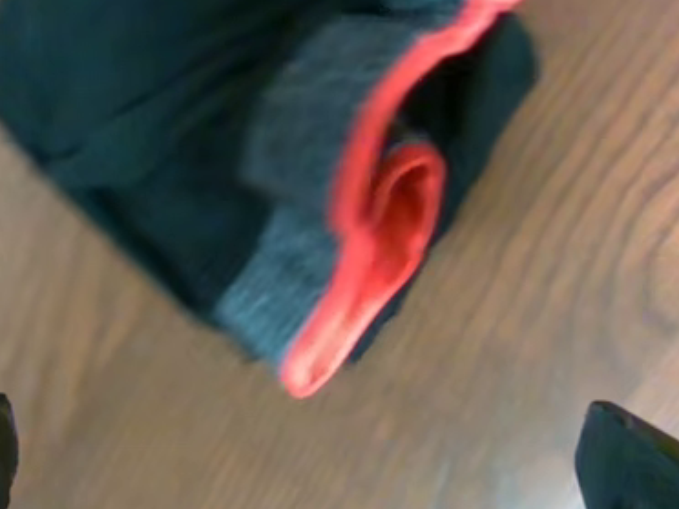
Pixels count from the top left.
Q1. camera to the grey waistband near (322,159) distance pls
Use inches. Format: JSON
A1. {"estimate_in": 6.9}

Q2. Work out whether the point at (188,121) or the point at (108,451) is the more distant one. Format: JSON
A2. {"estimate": "point at (108,451)"}

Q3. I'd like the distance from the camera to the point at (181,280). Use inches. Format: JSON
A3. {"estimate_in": 9.7}

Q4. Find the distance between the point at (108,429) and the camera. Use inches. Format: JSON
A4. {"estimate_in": 10.6}

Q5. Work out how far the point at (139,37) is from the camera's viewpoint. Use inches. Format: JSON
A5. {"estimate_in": 9.4}

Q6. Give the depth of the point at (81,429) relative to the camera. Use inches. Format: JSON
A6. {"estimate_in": 10.8}

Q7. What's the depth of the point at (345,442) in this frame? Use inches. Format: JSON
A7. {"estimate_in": 9.4}

